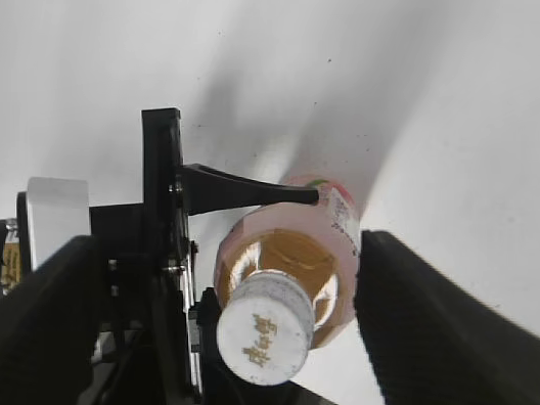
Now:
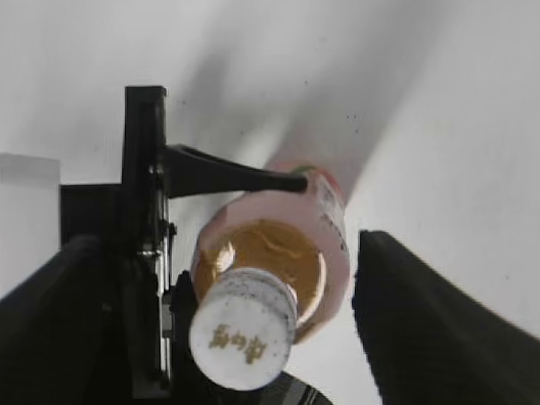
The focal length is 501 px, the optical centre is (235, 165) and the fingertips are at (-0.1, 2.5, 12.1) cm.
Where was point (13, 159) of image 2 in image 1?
[45, 181]
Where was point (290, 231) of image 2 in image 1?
[304, 239]
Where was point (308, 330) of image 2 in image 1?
[327, 334]
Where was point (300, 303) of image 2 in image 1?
[317, 308]
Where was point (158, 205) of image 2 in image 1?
[178, 222]
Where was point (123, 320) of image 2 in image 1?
[153, 336]
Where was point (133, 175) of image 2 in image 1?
[154, 194]
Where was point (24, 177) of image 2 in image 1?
[58, 199]
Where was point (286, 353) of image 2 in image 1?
[306, 352]
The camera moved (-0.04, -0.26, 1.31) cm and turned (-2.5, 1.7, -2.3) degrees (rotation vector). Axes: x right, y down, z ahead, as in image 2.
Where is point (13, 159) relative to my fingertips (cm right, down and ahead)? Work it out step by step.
Match in image 1: (45, 181)
Lens distortion: small, but there's too little parallax to triangulate reliably
Estimated depth ≈ 17.2 cm
Right of the camera = (x - centre x) × depth / focal length = (13 - 235) × 17.2 / 501 = -7.6 cm
Down from the camera = (y - centre y) × depth / focal length = (159 - 165) × 17.2 / 501 = -0.2 cm
From the fingertips = (right, down, depth) - fingertips = (-7.6, -0.2, 17.2) - (-0.1, 2.5, 12.1) = (-7.5, -2.7, 5.1) cm
Is that point where the fingertips would close? no
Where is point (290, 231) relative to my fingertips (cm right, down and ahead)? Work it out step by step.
Match in image 1: (304, 239)
Lens distortion: small
With the camera's turn undone = (304, 239) rotated by (2.5, -1.7, 2.3) degrees = (286, 219)
Disparity in y = 219 - 231 = -12 px
Pixels from centre = 219 - 165 = 54 px
Depth = (focal length × move down - pixels from centre × move ahead) / disparity = (501 × (-0.26) - 54 × 1.31) / (-12) = (-130.26 - 70.74) / (-12) = -201 / (-12) = 16.8 cm
Right of the camera = (x - centre x) × depth / focal length = (290 - 235) × 16.8 / 501 = 1.8 cm
Down from the camera = (y - centre y) × depth / focal length = (231 - 165) × 16.8 / 501 = 2.2 cm
From the fingertips = (right, down, depth) - fingertips = (1.8, 2.2, 16.8) - (-0.1, 2.5, 12.1) = (1.9, -0.3, 4.7) cm
Is that point where the fingertips would close? no
